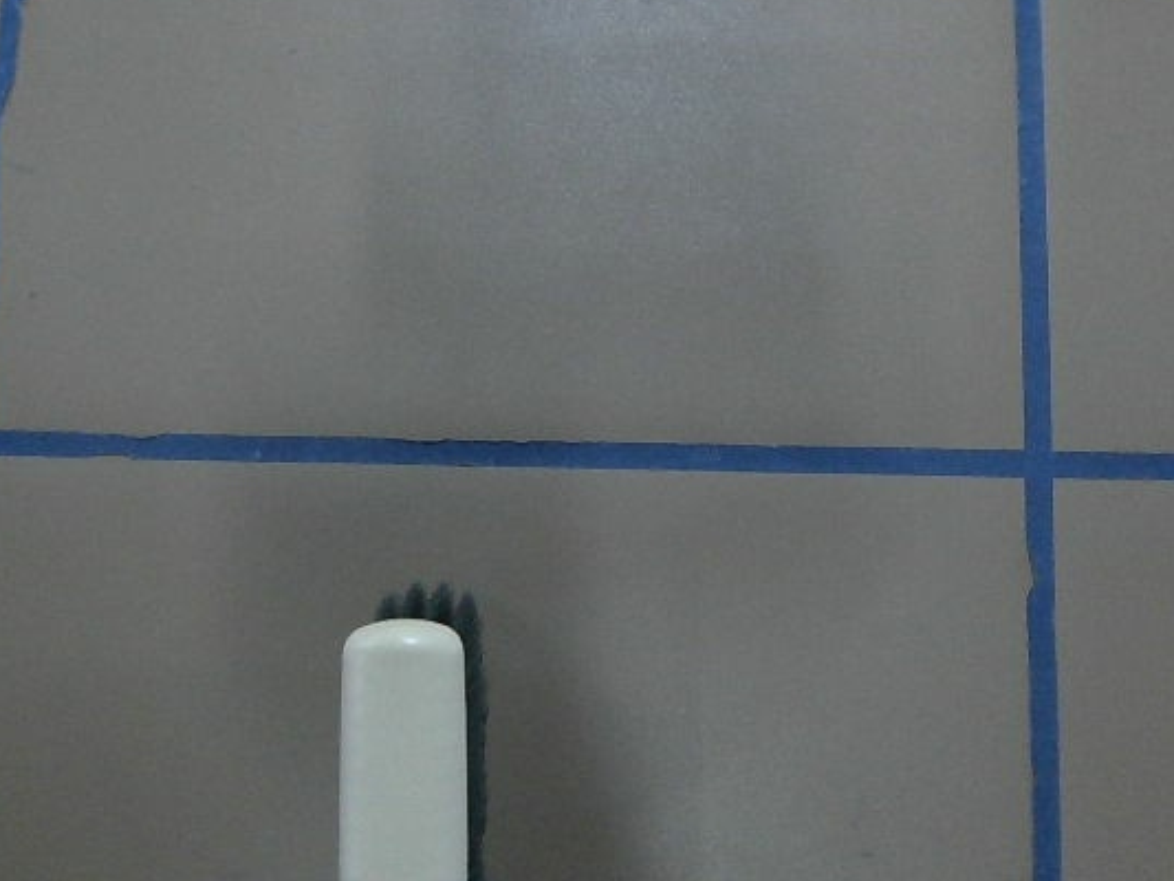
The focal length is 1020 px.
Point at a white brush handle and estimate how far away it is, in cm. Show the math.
Pixel: (406, 697)
Endpoints: (342, 751), (465, 751)
Apparent span = 465 - 342 = 123 px
True span ≈ 3.8 cm
Distance from the camera = focal length × true span / apparent span = 1020 × 3.8 / 123 = 31.5 cm
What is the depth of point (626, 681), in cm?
36.8
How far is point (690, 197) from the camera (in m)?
0.387
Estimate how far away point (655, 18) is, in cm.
39.5
